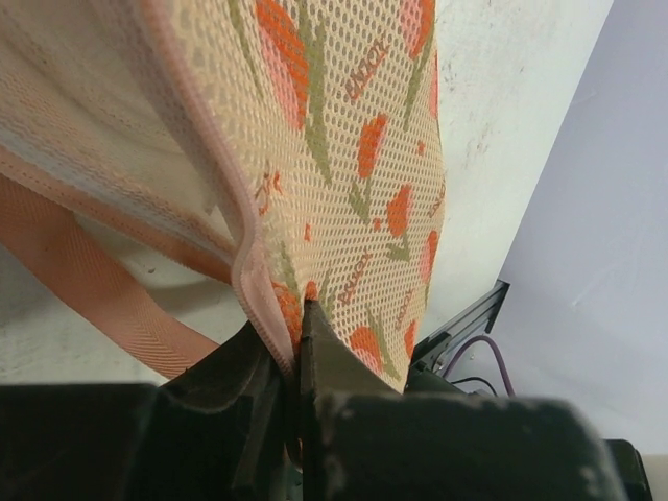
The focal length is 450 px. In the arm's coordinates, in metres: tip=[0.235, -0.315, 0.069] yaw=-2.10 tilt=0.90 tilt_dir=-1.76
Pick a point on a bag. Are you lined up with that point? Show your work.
Bag: at (216, 124)
Spot straight below the gripper: (187, 242)
Error right in the image ~ -0.029 m, ignoring height (the point only appears right of the landing spot because of the viewpoint)
Error up in the image ~ 0.072 m
Image right, in the arm's axes = (cos(yaw), sin(yaw)) = (cos(-2.10), sin(-2.10)) = (-0.505, -0.863)
Image up, in the arm's axes = (-sin(yaw), cos(yaw)) = (0.863, -0.505)
Move = error right * image right + error up * image up = -0.029 * (-0.505, -0.863) + 0.072 * (0.863, -0.505) = (0.077, -0.011) m
Goal = tip + move = (0.235, -0.315) + (0.077, -0.011) = (0.312, -0.326) m
Distance to move = sqrt(0.077**2 + (-0.011)**2) = 0.078 m
Lined up (within 0.02 m)? 0.078 >= 0.02, so no
